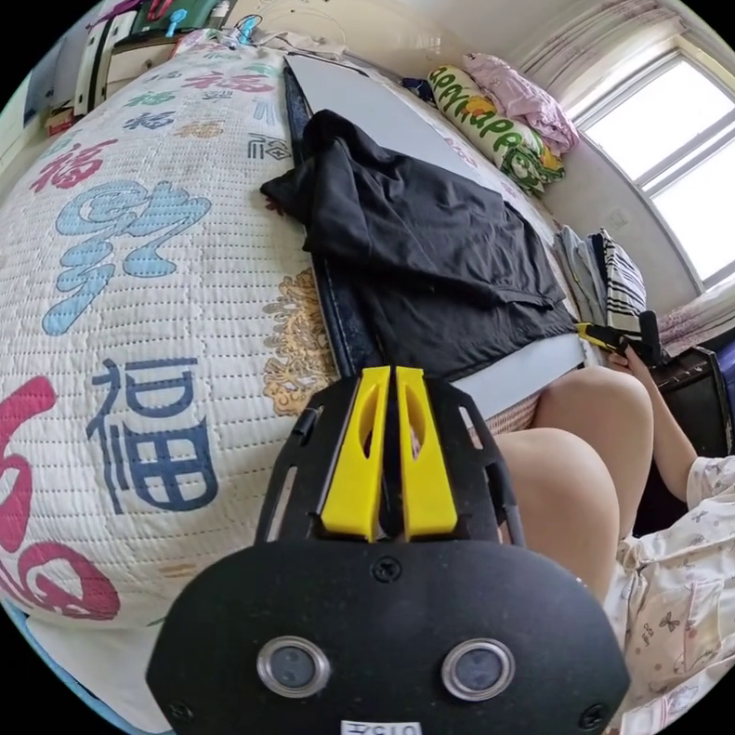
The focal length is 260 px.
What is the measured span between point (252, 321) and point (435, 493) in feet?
0.60

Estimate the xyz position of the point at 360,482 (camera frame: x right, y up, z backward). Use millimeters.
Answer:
(-3, -33, -72)

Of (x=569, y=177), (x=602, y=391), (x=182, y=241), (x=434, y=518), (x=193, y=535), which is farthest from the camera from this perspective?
(x=569, y=177)

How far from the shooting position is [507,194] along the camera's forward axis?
0.82 m

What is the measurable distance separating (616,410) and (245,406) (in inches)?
15.90

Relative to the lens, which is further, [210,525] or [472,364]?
[472,364]

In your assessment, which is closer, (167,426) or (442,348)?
(167,426)

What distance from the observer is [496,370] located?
0.925 feet

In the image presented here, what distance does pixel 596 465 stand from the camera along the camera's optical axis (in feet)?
0.49

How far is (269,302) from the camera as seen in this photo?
20.8 cm

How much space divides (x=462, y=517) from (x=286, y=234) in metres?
0.28

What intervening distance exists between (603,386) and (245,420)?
1.363 ft

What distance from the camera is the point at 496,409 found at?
0.842 ft

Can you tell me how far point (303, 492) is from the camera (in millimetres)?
70

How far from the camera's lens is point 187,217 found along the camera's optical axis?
0.20 m

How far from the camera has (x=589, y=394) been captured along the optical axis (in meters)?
0.28

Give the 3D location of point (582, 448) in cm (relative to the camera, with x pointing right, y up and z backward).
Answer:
(17.7, -6.9, -16.4)

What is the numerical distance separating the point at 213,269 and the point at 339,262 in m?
0.12

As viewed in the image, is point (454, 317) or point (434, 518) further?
point (454, 317)

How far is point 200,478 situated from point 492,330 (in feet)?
1.10

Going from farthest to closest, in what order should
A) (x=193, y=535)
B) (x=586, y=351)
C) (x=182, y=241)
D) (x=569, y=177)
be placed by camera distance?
1. (x=569, y=177)
2. (x=586, y=351)
3. (x=182, y=241)
4. (x=193, y=535)

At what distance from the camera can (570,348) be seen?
42.4cm

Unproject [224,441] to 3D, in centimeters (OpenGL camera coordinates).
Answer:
(-9.1, -4.7, -14.9)
